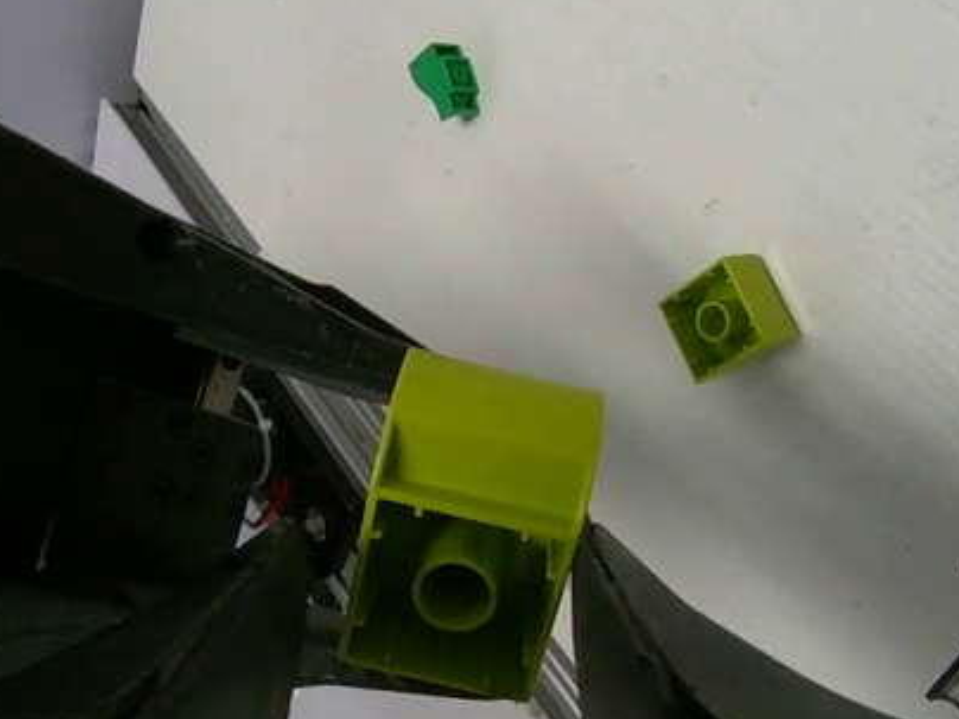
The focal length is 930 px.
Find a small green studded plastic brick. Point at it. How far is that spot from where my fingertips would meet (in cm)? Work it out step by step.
Where the fingertips would meet: pixel (438, 542), depth ≈ 14.9 cm
Small green studded plastic brick: pixel (727, 319), depth ≈ 30.4 cm
Ahead = object depth - fingertip depth = 30.4 - 14.9 = 15.5 cm
Right of the fingertips ≈ 8.8 cm
Down from the fingertips ≈ -5.6 cm
Distance = √(ahead² + right² + down²) = √(15.5² + 8.8² + (-5.6)²) = 18.7 cm
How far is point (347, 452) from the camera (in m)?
0.534
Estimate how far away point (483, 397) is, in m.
0.141
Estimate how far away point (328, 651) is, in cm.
16.6
